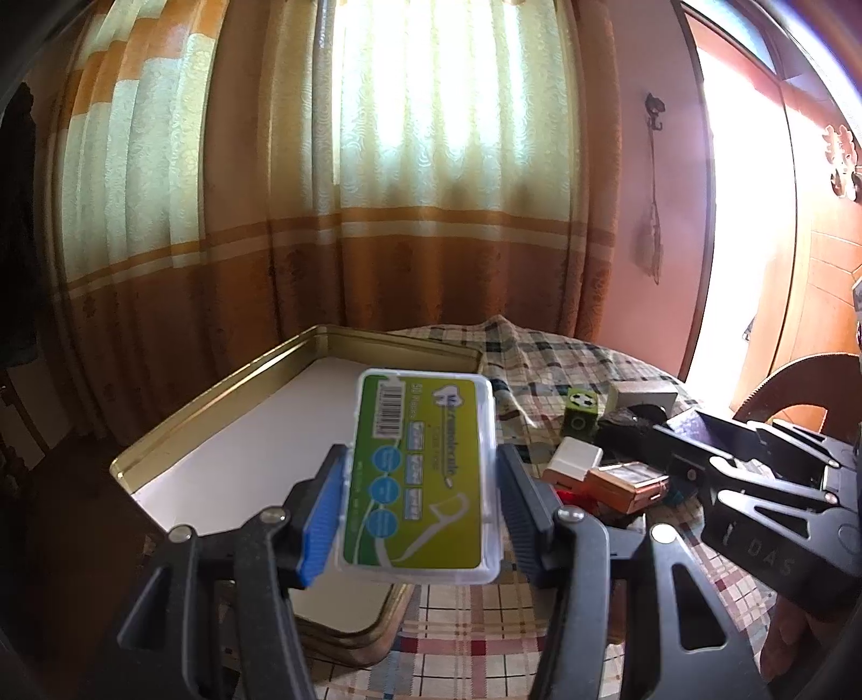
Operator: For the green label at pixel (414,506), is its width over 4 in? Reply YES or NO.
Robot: NO
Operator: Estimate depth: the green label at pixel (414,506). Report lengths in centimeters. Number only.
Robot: 9.5
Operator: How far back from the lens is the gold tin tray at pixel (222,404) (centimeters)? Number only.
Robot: 24.0
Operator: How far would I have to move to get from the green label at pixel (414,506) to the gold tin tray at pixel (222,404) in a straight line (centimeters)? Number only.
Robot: 22.0
